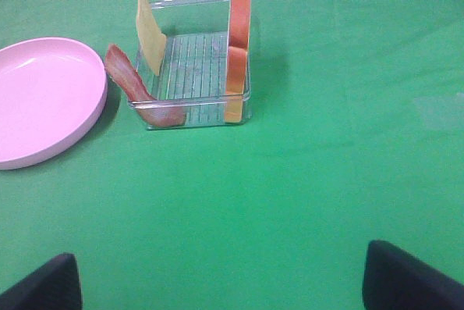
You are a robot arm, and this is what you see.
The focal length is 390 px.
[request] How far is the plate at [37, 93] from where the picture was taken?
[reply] ~19.1in
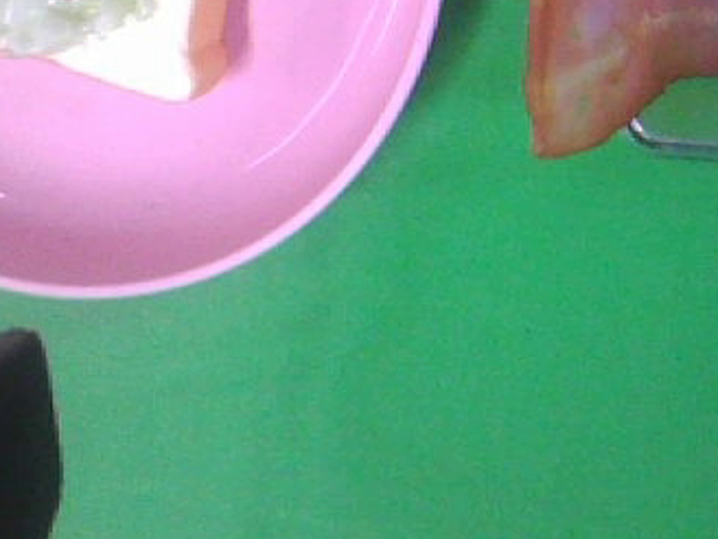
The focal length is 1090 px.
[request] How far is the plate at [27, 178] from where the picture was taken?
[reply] ~11.8in
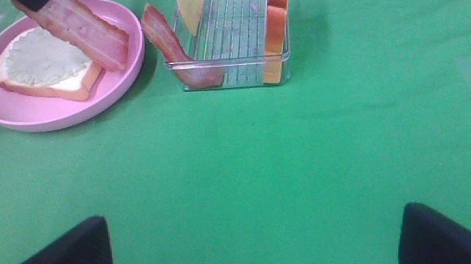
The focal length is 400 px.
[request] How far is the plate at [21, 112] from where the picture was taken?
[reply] ~17.5in
